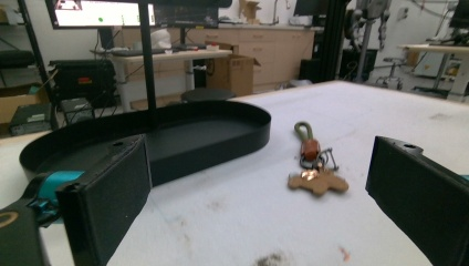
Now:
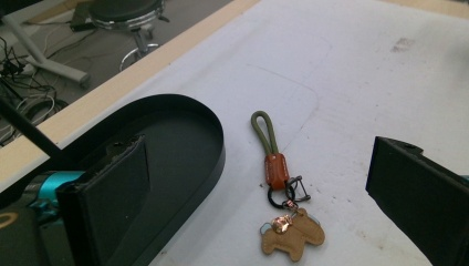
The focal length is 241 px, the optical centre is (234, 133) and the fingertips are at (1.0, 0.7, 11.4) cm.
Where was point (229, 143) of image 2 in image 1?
[274, 136]
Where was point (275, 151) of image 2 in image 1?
[311, 138]
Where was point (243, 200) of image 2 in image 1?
[278, 161]
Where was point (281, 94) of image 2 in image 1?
[323, 122]
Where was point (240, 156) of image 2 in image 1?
[281, 143]
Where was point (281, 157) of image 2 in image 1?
[316, 142]
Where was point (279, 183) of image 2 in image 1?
[312, 154]
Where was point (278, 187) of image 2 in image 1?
[310, 157]
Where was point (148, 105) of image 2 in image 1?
[211, 108]
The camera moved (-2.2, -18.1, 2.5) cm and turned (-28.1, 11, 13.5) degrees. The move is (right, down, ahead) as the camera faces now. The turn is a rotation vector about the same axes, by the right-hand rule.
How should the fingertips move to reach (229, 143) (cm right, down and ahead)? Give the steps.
Match in image 1: (274, 136)
Lens distortion: small
Corrected for the turn = (274, 136) rotated by (28.1, -11, -13.5) degrees = (213, 4)
Parallax in y = 4 - 143 = -139 px
Pixels from centre = 4 - 133 = -129 px
Depth = (focal length * move down - pixels from centre * move ahead) / parallax = (241 * (-18.1) - (-129) * 2.5) / (-139) = (-4362.1 - (-322.5)) / (-139) = -4039.6 / (-139) = 29.1 cm
Right of the camera = (x - centre x) * depth / focal length = (229 - 234) * 29.1 / 241 = -0.6 cm
Down from the camera = (y - centre y) * depth / focal length = (143 - 133) * 29.1 / 241 = 1.2 cm
From the fingertips = (right, down, depth) - fingertips = (-0.6, 1.2, 29.1) - (1.0, 0.7, 11.4) = (-1.6, 0.5, 17.7) cm
Would the fingertips close on that exact spot? no
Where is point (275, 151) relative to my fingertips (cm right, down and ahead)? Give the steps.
Match in image 1: (311, 138)
Lens distortion: small
Corrected for the turn = (311, 138) rotated by (28.1, -11, -13.5) degrees = (253, -1)
Parallax in y = -1 - 151 = -152 px
Pixels from centre = -1 - 133 = -134 px
Depth = (focal length * move down - pixels from centre * move ahead) / parallax = (241 * (-18.1) - (-134) * 2.5) / (-152) = (-4362.1 - (-335)) / (-152) = -4027.1 / (-152) = 26.5 cm
Right of the camera = (x - centre x) * depth / focal length = (275 - 234) * 26.5 / 241 = 4.5 cm
Down from the camera = (y - centre y) * depth / focal length = (151 - 133) * 26.5 / 241 = 2.0 cm
From the fingertips = (right, down, depth) - fingertips = (4.5, 2.0, 26.5) - (1.0, 0.7, 11.4) = (3.5, 1.3, 15.1) cm
Would the fingertips close on that exact spot? no
